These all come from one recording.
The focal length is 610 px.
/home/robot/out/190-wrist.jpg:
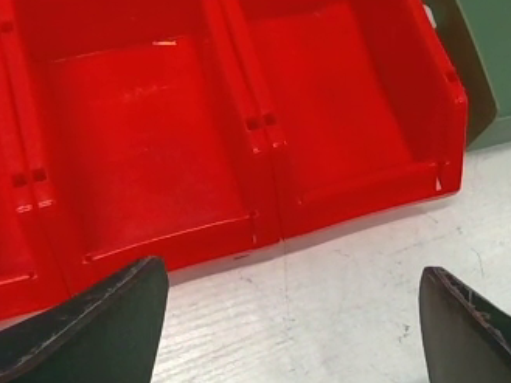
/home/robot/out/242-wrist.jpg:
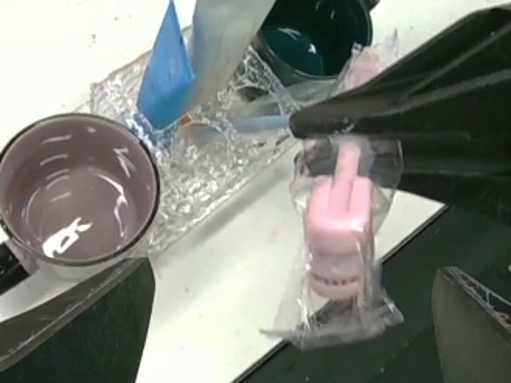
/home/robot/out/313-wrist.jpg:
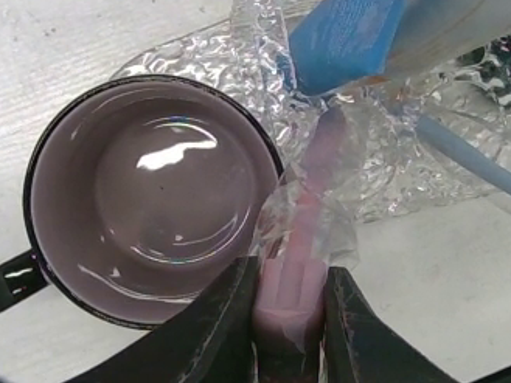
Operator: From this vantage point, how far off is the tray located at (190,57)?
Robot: 11.8 inches
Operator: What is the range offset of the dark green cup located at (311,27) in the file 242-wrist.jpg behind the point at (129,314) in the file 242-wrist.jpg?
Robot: 14.0 inches
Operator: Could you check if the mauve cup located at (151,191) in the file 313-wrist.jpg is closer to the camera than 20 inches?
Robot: Yes
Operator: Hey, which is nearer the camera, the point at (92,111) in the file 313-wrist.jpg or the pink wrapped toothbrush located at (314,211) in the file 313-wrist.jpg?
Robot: The pink wrapped toothbrush located at (314,211) in the file 313-wrist.jpg
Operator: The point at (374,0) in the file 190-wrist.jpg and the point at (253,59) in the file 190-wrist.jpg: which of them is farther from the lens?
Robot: The point at (374,0) in the file 190-wrist.jpg
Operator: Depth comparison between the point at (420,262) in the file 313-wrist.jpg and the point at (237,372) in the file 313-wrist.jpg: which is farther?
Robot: The point at (420,262) in the file 313-wrist.jpg
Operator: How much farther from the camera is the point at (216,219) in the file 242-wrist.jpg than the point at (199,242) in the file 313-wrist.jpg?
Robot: 6.5 inches
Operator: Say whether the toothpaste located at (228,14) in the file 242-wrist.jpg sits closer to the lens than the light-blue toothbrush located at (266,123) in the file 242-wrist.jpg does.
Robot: Yes
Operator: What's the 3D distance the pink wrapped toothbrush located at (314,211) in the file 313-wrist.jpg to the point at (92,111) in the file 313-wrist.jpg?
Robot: 3.8 inches
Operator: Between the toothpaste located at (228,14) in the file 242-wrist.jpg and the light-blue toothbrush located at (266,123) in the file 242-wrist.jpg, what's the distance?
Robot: 3.3 inches
